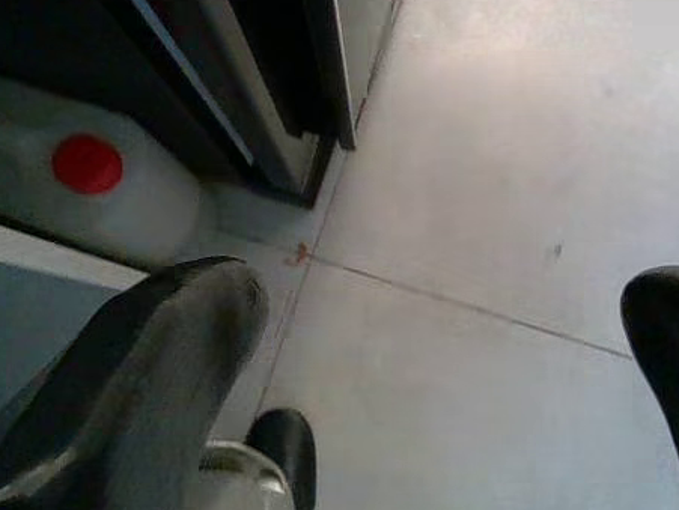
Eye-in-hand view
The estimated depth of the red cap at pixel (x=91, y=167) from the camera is 44 centimetres.
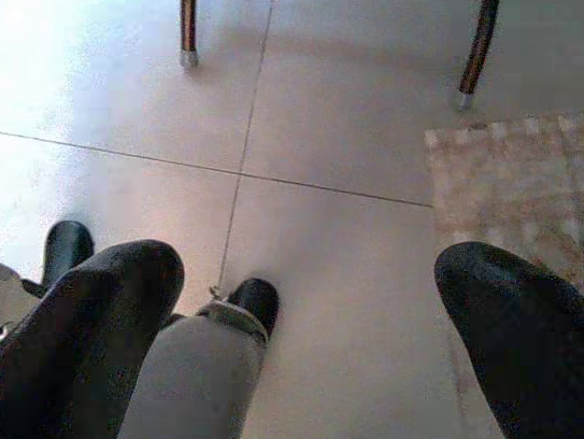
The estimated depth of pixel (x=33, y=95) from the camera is 64 centimetres.
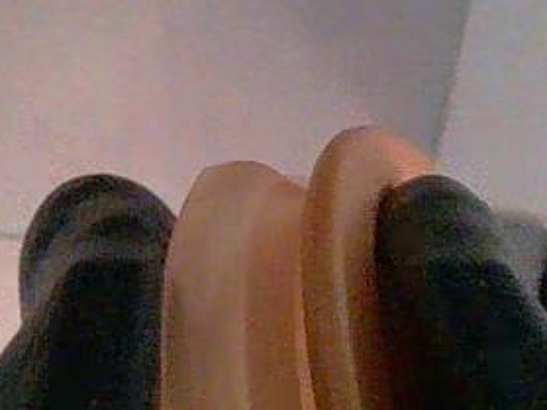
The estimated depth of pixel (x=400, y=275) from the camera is 8 centimetres.
